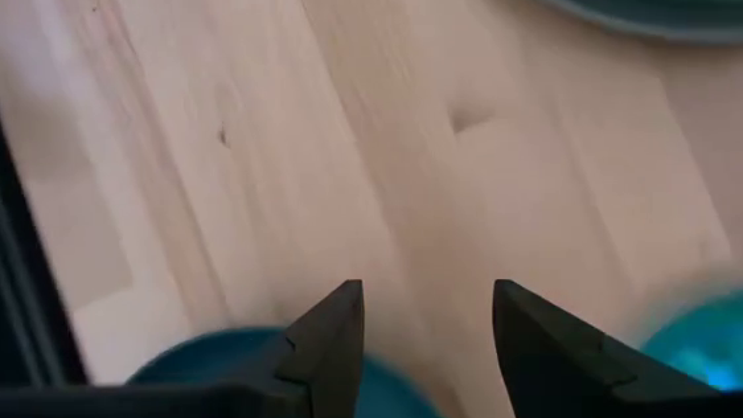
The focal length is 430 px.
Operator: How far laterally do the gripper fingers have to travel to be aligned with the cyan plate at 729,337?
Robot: 14.0 centimetres right
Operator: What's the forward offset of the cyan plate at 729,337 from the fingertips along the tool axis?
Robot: 6.5 centimetres
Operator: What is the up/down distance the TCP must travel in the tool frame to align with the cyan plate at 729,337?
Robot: 5.4 centimetres down
